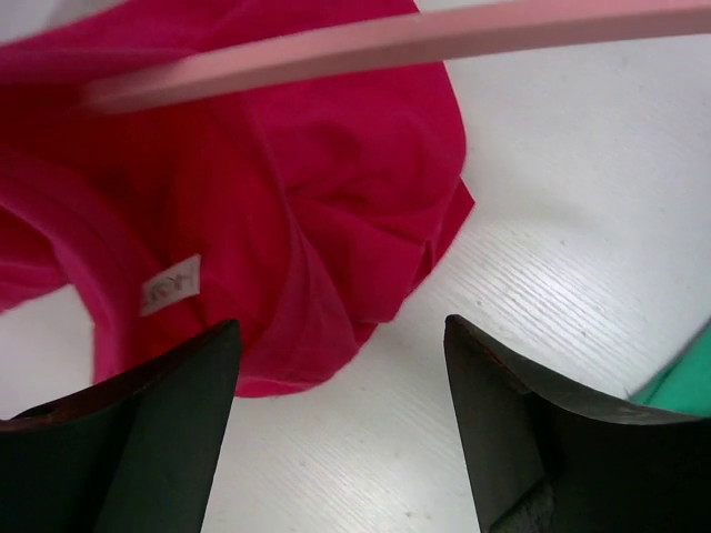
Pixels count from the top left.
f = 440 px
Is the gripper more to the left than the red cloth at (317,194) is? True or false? false
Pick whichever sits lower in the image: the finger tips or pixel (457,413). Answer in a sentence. In the image, pixel (457,413) appears lower than the finger tips.
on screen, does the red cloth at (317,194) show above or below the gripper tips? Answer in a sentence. In the shot, the red cloth at (317,194) is above the gripper tips.
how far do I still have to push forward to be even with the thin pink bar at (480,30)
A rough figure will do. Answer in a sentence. Only counting the approach direction, the thin pink bar at (480,30) is forward of the fingertip plane by 4 cm.
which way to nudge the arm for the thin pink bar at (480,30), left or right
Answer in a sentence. Relative to the end effector, the thin pink bar at (480,30) falls on the right.
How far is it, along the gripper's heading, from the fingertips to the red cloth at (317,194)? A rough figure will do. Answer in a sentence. The approach-axis offset between the TCP and the red cloth at (317,194) is 12 cm.
